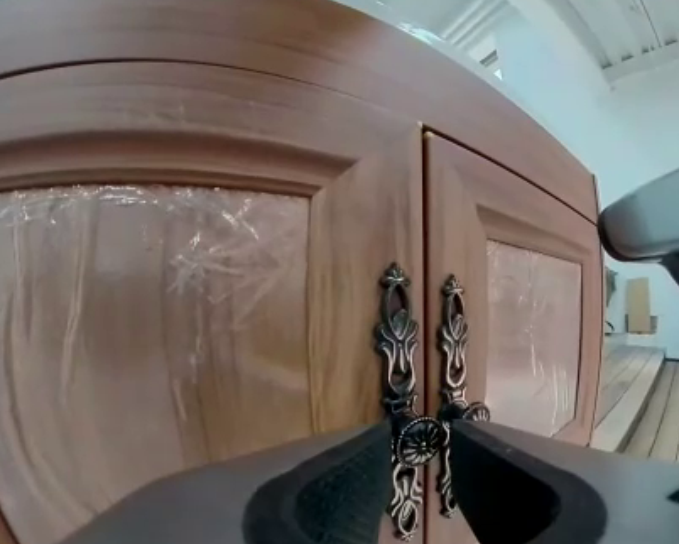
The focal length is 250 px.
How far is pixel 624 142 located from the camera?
1372mm

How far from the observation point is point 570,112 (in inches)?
75.08

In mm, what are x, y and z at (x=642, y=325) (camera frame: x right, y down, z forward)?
(2563, 418, 1181)

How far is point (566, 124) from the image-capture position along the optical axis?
196.3 cm

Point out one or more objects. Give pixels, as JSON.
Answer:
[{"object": "cabinet door", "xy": [132, 139]}]

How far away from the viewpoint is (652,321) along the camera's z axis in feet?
3.622

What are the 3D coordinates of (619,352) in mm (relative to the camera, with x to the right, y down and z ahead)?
(2026, 580, 1103)

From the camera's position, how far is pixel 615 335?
130.9cm

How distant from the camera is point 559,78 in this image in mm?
1962

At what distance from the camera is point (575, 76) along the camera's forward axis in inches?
69.70

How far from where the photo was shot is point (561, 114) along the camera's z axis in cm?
201.0
